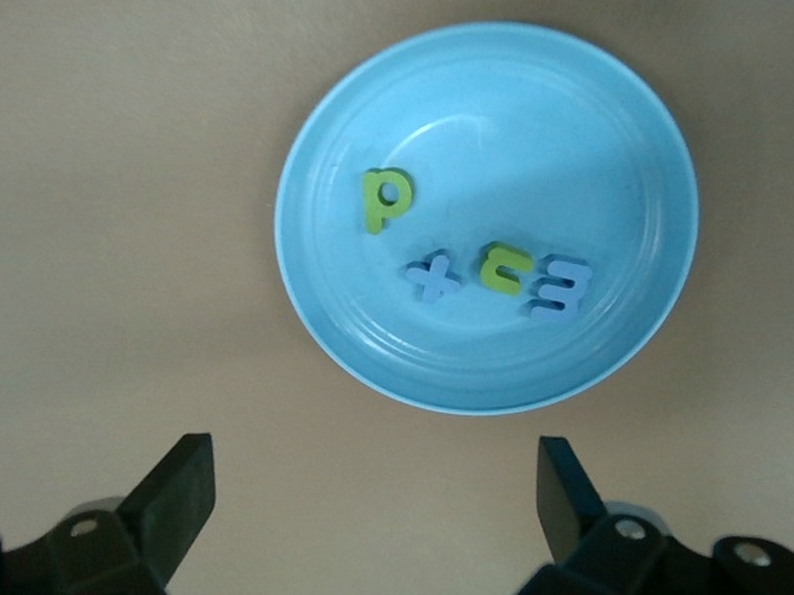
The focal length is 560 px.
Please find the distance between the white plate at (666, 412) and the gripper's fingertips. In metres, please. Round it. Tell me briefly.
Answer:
I don't see any white plate in this image.
